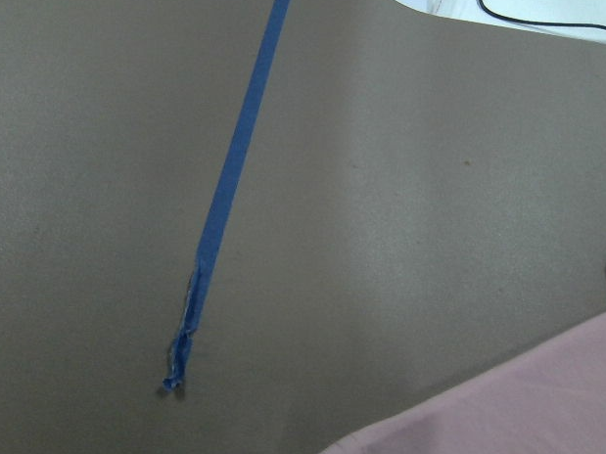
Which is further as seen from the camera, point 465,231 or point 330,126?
point 330,126

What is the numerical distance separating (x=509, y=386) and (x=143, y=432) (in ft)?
0.493

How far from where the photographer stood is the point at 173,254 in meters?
0.213

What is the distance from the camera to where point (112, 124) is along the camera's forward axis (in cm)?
24.7

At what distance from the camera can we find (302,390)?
0.612 feet

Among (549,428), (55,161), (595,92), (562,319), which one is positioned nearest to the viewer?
(549,428)

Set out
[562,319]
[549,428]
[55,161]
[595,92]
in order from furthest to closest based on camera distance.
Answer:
[595,92]
[55,161]
[562,319]
[549,428]

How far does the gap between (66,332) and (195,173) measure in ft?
0.311

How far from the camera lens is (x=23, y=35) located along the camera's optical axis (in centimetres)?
27.6

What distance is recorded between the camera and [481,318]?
205 millimetres

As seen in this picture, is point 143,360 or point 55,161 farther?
point 55,161

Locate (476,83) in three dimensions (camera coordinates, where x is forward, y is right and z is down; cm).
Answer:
(27.5, 10.5, -8.7)

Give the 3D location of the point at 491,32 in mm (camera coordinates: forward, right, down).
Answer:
(298, 124, -127)

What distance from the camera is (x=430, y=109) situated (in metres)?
0.264

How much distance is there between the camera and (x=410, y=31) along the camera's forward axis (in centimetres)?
29.4

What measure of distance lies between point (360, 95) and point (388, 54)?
1.58 inches

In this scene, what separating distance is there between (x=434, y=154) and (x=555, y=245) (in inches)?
3.00

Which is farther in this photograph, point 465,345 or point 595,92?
point 595,92

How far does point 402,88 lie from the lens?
0.886 feet

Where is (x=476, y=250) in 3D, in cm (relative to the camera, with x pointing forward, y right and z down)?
(22.1, 8.4, 1.2)

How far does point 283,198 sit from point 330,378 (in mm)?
90

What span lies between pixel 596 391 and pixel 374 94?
185 millimetres

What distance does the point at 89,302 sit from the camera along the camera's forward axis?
200 millimetres
